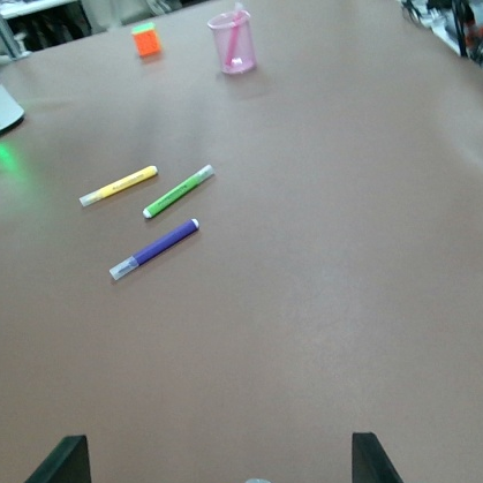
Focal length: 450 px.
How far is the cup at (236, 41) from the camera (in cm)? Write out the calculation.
Real size ≈ 7.8 cm
Endpoints: (216, 47), (251, 38)
Size in pixels = √((251 − 216)² + (47 − 38)²) = 36 px
Depth = focal length × real size / size in pixels = 450 × 7.8 / 36 = 97.5 cm
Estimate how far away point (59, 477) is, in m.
0.125
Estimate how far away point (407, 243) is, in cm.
49.5
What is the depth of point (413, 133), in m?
0.653
